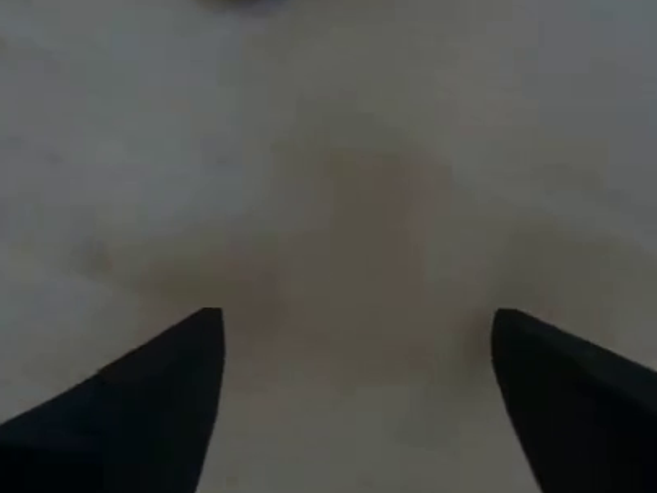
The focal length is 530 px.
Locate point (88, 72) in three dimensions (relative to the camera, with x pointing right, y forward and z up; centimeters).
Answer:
(-5.1, 11.0, 3.7)

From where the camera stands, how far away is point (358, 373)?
11.8 centimetres

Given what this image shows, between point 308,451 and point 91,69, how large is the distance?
0.096 meters

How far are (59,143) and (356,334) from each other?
3.03 inches

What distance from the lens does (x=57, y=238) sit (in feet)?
0.376

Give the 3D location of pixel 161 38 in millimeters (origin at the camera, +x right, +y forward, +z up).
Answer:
(-35, 109, 44)

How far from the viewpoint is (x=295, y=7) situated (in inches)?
4.24

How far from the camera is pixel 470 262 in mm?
114

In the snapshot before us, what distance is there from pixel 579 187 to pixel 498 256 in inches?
0.86

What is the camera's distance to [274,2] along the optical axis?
0.353ft

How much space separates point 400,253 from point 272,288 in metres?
0.029

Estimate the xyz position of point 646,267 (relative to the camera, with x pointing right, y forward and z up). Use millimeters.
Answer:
(67, 114, -4)

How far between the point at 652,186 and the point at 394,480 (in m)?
0.084

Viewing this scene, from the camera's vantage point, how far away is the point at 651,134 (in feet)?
0.361

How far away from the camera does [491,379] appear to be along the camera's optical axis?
0.117m

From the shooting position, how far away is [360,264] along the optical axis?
11.4 cm

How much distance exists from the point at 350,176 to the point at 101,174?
54mm

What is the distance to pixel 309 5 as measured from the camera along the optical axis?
108mm
